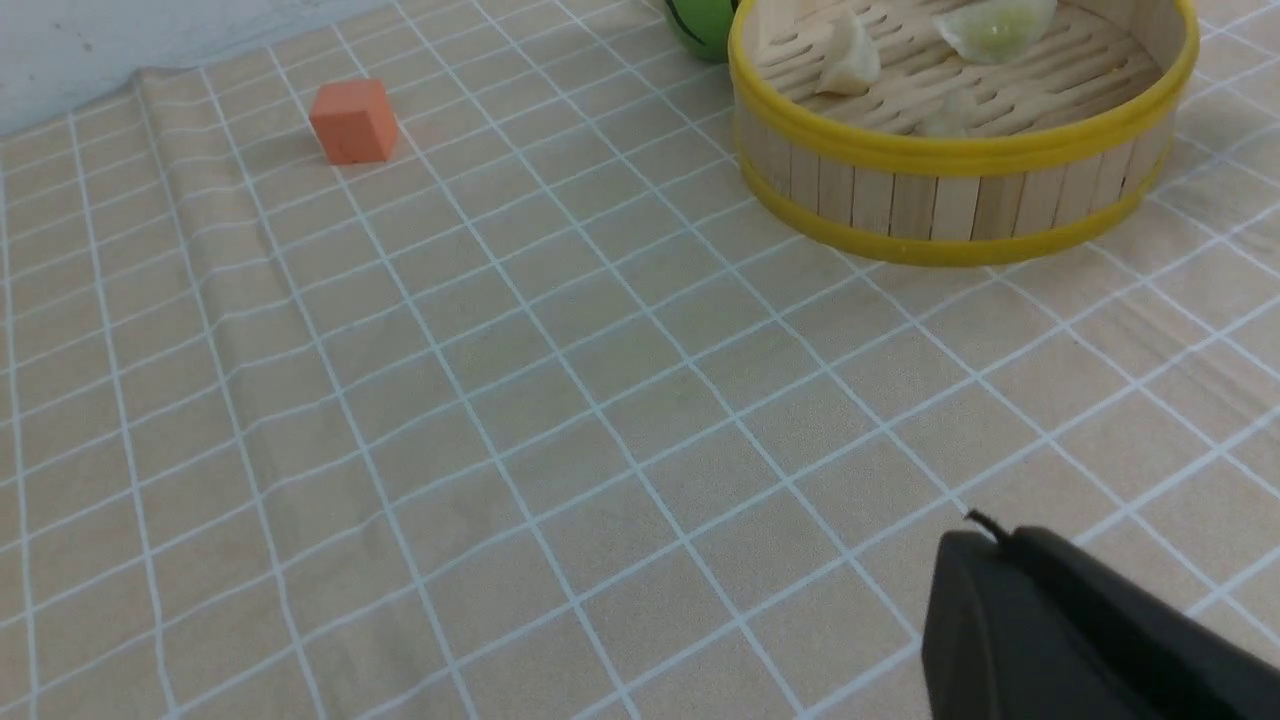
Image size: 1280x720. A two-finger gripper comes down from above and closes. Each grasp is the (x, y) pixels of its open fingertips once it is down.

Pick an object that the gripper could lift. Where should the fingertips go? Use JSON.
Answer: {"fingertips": [[295, 150], [416, 148]]}

